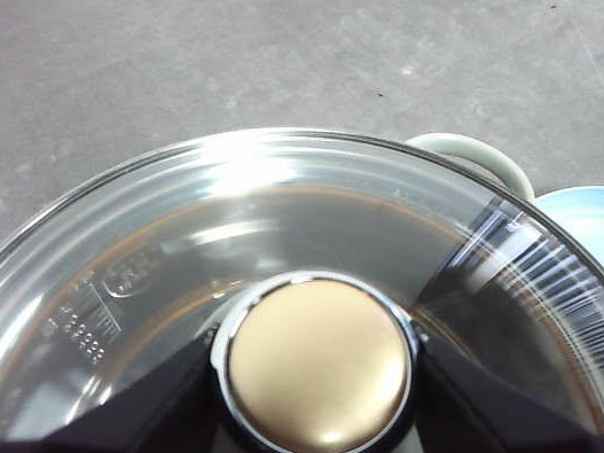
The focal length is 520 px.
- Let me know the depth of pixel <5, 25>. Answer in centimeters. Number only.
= 48.2
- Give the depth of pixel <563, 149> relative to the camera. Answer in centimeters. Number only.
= 41.1
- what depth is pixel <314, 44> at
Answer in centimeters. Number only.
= 47.3
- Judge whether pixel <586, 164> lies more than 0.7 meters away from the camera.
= no
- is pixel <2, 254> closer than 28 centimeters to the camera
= yes
